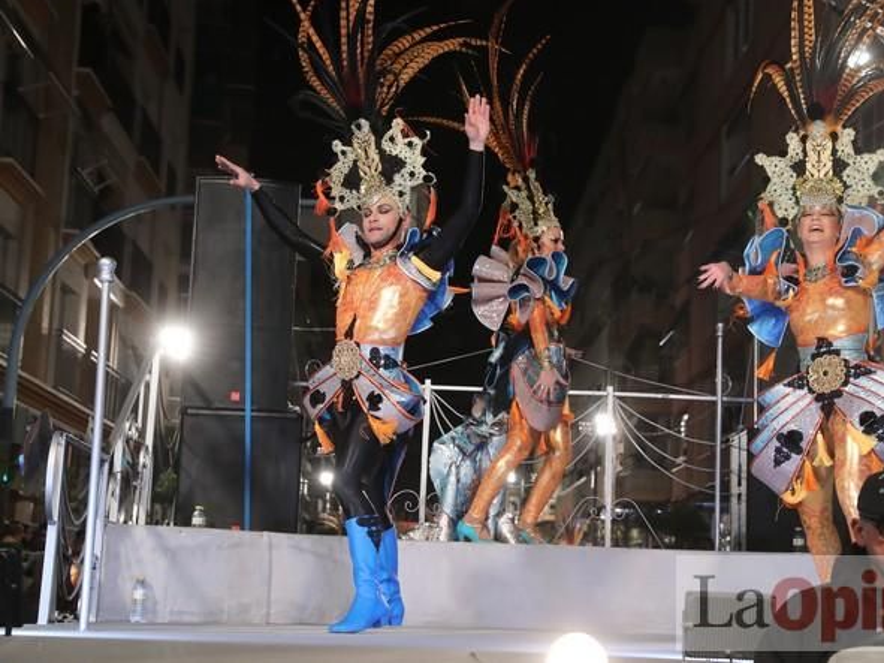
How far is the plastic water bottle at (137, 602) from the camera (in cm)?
787.1
